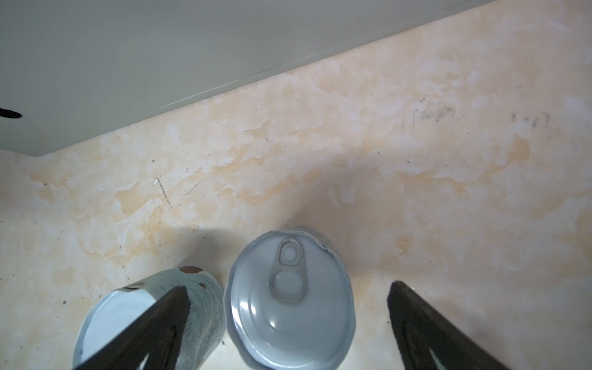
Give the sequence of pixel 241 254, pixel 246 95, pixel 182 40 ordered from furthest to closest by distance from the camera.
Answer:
pixel 246 95, pixel 182 40, pixel 241 254

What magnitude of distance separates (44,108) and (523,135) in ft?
1.303

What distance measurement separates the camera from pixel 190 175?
0.207 metres

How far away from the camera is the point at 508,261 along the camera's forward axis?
0.501 ft

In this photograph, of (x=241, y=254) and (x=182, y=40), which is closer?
(x=241, y=254)

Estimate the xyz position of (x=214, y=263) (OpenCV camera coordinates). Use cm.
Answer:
(-6.6, 7.4, 18.9)

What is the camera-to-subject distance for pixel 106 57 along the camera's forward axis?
5.90 inches

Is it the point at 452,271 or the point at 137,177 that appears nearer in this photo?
the point at 452,271

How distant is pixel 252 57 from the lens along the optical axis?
180 millimetres

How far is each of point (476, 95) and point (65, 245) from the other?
16.38 inches

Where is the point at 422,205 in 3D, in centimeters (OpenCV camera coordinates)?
(10.9, 2.2, 16.8)

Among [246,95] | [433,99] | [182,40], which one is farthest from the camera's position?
[246,95]

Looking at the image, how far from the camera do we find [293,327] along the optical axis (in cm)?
11.4

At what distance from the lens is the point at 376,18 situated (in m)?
0.172

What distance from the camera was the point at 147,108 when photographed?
210mm

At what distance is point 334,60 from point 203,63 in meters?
0.119

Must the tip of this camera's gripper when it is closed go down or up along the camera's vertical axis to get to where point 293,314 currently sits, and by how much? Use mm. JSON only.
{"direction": "down", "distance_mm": 21}

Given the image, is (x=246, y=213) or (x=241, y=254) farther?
(x=246, y=213)

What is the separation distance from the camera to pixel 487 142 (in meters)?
0.167

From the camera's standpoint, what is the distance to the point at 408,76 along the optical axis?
0.610ft

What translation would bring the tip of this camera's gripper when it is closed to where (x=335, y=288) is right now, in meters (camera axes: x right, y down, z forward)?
(0.028, 0.007, 0.019)

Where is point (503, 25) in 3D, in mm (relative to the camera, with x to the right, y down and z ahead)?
(187, -121, 179)

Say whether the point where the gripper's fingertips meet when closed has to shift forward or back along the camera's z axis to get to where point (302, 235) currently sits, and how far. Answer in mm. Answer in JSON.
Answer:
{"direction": "forward", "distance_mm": 30}

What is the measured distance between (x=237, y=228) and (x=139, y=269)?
0.105 m

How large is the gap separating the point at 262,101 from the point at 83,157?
0.212 m

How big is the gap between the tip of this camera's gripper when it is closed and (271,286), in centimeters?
2.8

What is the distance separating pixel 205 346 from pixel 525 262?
0.238 meters
